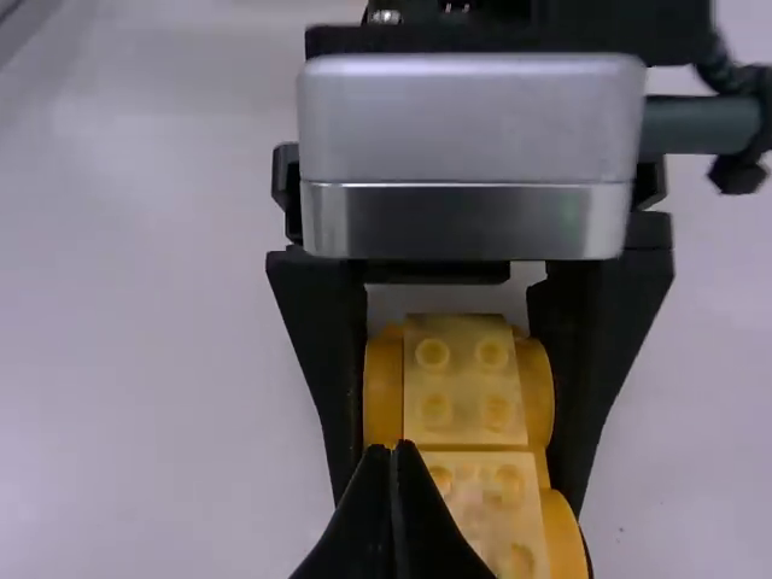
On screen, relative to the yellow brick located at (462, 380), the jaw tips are lower.
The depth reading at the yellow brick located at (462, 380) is 12.5cm.
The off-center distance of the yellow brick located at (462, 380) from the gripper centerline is 1.9cm right.
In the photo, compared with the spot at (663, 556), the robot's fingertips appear higher.
